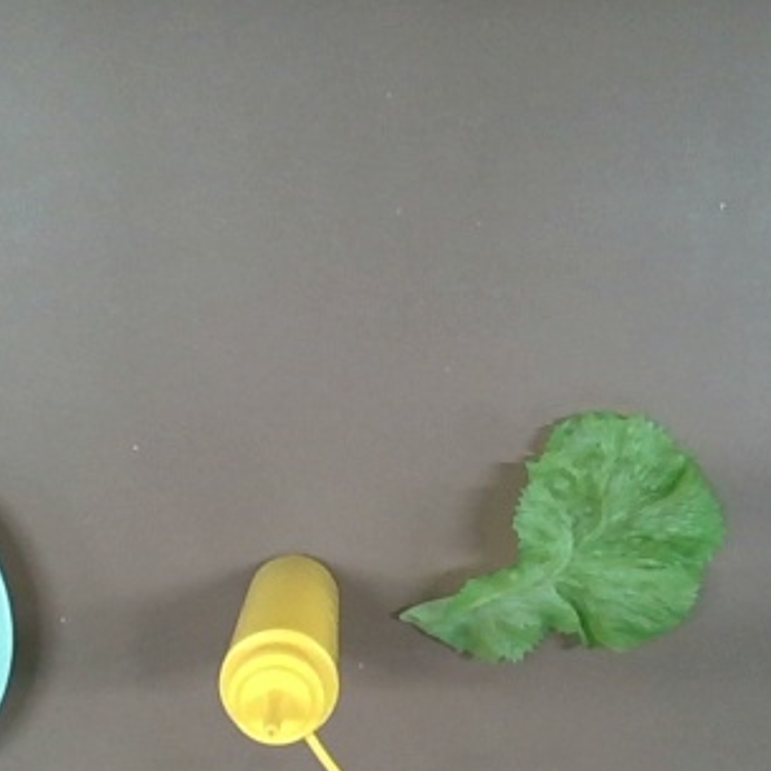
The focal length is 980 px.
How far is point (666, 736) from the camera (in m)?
0.536
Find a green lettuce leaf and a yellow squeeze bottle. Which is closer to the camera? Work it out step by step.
Green lettuce leaf: pixel (618, 519), depth ~ 50.1 cm
Yellow squeeze bottle: pixel (281, 678), depth ~ 37.3 cm
Depths: 37.3 < 50.1
Closer to the camera: yellow squeeze bottle
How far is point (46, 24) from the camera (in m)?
0.461
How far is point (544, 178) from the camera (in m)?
0.472
